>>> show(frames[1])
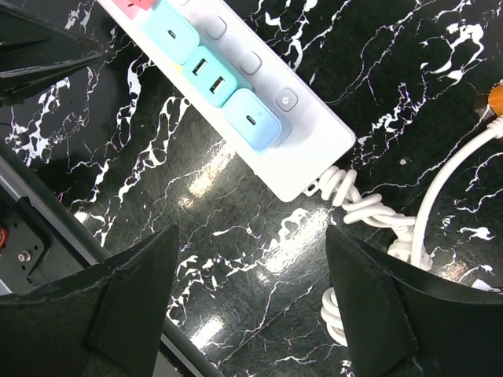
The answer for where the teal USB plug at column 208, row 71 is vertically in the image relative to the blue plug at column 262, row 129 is up.
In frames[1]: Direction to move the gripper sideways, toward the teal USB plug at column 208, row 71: left.
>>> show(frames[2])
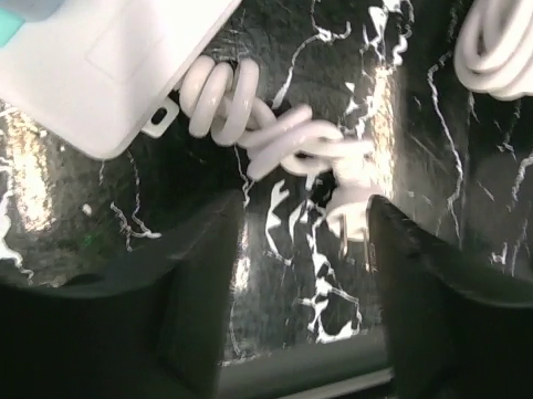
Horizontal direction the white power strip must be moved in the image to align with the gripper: right.
